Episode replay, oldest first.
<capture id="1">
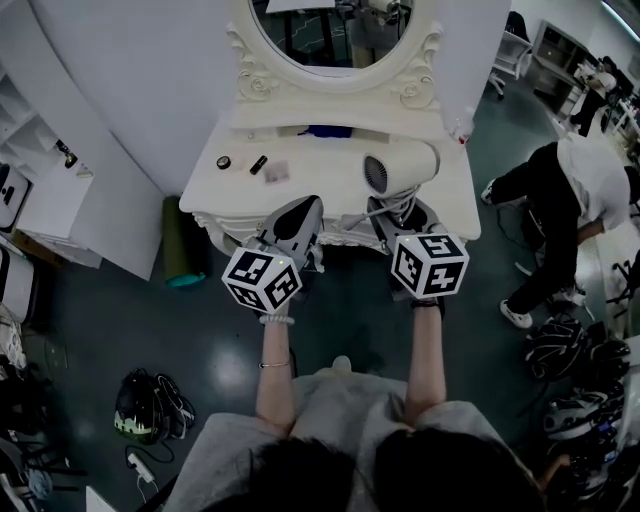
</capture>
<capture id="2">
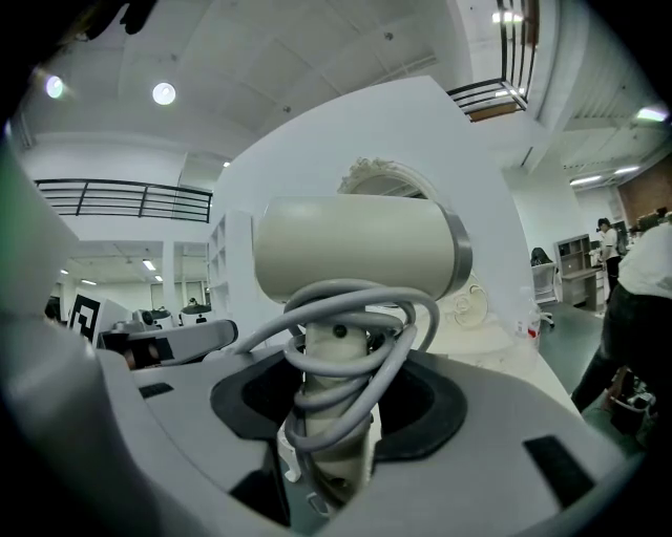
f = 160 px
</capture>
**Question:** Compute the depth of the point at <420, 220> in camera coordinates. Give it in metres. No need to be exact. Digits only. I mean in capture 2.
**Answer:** 0.08

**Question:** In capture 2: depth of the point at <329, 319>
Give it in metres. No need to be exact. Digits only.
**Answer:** 0.08

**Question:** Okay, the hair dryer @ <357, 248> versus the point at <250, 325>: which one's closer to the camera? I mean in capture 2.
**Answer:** hair dryer @ <357, 248>

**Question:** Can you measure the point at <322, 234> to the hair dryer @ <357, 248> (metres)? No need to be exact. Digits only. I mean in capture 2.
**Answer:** 0.02

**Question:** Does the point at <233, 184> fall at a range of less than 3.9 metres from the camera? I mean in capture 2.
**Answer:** yes

